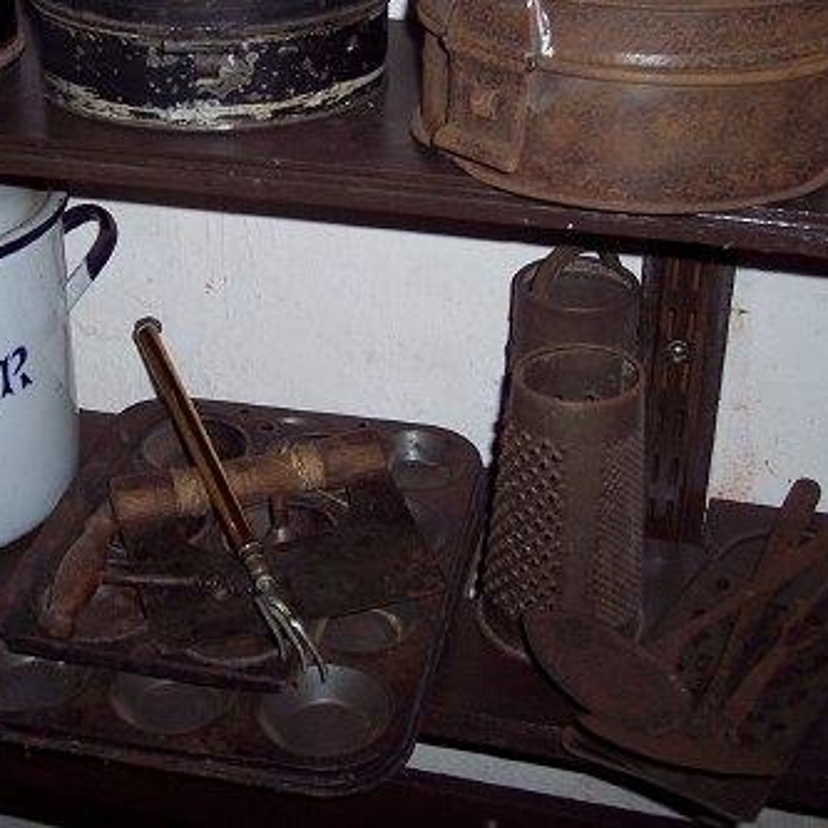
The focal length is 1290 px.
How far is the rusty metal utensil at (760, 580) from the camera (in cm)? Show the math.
Edges: (819, 484), (700, 702)
Real span across the view ~ 20.5 cm
Apparent span = sqrt((819 - 700)**2 + (702 - 484)**2) = 248 px
Distance = focal length * real span / apparent span = 1290 * 20.5 / 248 = 106.6 cm
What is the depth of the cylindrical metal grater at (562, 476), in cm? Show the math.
Edges: (536, 260), (521, 655)
Real span across the view ~ 29.5 cm
Apparent span = sqrt((536 - 521)**2 + (655 - 260)**2) = 395 px
Distance = focal length * real span / apparent span = 1290 * 29.5 / 395 = 96.3 cm
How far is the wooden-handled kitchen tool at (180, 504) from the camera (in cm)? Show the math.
Edges: (37, 621), (384, 443)
Real span across the view ~ 32.6 cm
Apparent span = sqrt((384 - 37)**2 + (621 - 443)**2) = 390 px
Distance = focal length * real span / apparent span = 1290 * 32.6 / 390 = 107.8 cm
